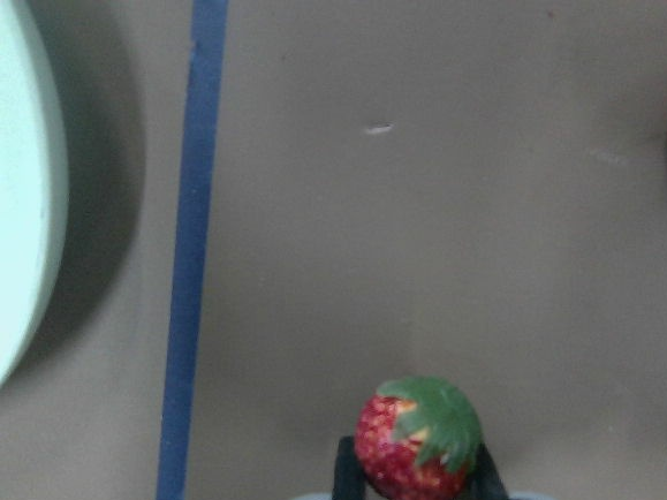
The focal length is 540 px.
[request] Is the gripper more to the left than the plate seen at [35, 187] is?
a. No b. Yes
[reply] a.
